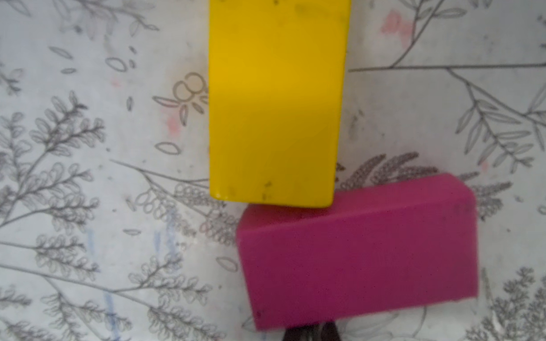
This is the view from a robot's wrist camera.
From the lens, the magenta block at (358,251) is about 8 cm away.
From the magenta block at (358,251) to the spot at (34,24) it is 10 cm.
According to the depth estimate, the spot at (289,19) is 6 cm from the camera.
